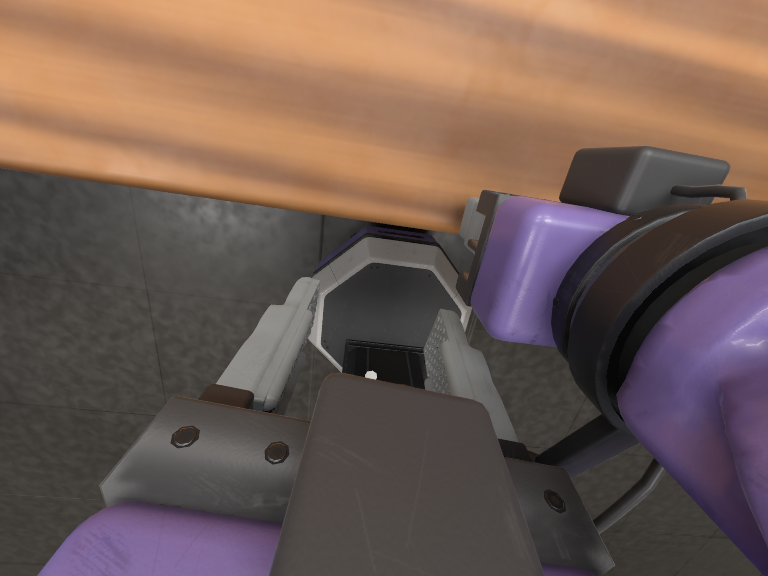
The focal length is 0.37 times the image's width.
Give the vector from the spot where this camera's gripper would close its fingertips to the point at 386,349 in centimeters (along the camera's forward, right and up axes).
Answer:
(73.1, 1.2, -16.6)

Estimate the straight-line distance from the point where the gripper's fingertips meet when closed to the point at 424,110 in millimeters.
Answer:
146

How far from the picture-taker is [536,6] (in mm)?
184

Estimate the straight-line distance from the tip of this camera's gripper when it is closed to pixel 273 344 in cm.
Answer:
6.6

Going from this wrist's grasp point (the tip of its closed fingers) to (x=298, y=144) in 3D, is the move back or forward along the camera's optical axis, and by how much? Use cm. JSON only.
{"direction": "forward", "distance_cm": 5.3}

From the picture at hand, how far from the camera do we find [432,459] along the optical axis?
4.4 cm

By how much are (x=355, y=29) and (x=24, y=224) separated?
1.391m

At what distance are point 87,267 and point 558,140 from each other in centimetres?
140.9

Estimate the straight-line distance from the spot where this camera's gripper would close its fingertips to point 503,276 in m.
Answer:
0.074

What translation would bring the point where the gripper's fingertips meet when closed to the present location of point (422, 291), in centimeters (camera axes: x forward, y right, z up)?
(68.1, 11.1, 0.5)

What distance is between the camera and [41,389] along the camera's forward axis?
1232mm

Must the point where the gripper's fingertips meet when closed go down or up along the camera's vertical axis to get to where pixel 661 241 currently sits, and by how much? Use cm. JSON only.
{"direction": "up", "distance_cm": 2.6}

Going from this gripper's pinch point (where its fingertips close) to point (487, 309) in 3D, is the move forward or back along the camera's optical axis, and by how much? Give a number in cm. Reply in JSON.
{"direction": "back", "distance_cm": 4.7}

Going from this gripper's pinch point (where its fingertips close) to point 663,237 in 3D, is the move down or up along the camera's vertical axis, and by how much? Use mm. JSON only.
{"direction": "up", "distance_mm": 27}

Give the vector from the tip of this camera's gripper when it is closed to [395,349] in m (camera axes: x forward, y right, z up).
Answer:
(0.736, 0.039, -0.167)

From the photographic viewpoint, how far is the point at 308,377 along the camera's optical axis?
1.250 metres

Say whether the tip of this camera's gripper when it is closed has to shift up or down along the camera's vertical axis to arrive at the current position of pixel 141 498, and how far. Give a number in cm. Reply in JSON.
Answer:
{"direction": "down", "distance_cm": 2.0}

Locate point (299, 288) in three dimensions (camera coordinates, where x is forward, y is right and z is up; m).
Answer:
(0.135, -0.038, 0.000)

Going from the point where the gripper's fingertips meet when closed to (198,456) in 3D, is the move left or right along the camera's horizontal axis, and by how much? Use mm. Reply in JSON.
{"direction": "left", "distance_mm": 30}

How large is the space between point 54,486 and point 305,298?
88.73 inches
